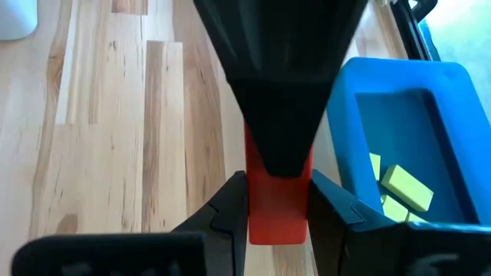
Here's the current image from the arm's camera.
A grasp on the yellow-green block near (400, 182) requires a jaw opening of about three centimetres.
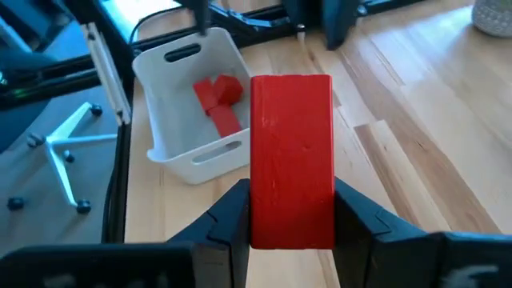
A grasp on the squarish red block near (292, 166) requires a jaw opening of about three centimetres.
